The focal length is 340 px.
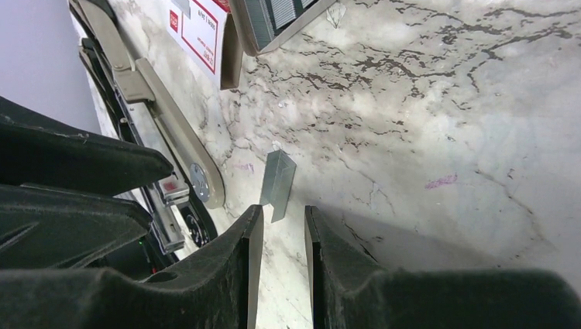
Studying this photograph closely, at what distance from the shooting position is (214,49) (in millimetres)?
163

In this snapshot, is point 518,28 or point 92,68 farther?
point 92,68

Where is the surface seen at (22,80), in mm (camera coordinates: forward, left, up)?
(580, 458, 143)

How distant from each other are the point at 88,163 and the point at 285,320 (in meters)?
0.143

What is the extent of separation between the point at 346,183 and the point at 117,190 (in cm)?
10.6

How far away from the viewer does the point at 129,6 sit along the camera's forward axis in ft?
0.947

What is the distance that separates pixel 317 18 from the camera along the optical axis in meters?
0.119

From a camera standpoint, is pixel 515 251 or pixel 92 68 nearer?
pixel 515 251

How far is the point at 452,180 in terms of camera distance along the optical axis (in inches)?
3.67

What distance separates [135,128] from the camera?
9.83 inches

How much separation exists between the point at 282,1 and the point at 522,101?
0.269 ft

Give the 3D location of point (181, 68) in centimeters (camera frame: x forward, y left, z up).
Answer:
(23.1, 7.4, 6.5)

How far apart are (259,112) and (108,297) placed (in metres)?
0.138

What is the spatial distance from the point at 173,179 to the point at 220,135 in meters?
0.047

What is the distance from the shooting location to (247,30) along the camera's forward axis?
13.7 centimetres

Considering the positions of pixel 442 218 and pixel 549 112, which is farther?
pixel 442 218

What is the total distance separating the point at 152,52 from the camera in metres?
0.272

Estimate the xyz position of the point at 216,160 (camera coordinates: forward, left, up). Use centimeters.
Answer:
(22.5, 4.9, 0.3)

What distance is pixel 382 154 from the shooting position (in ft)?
0.365

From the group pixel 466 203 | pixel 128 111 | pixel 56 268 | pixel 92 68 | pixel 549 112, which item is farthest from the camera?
pixel 92 68

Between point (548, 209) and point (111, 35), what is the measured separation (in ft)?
1.134

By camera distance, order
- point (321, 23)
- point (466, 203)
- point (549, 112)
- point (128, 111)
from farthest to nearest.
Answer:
point (128, 111)
point (321, 23)
point (466, 203)
point (549, 112)

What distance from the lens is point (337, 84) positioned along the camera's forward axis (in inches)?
4.68
